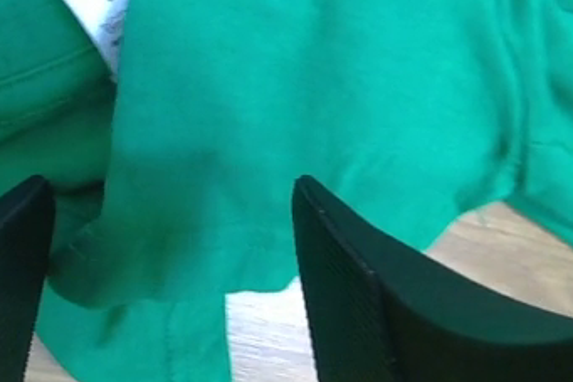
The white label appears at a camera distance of sixteen centimetres.
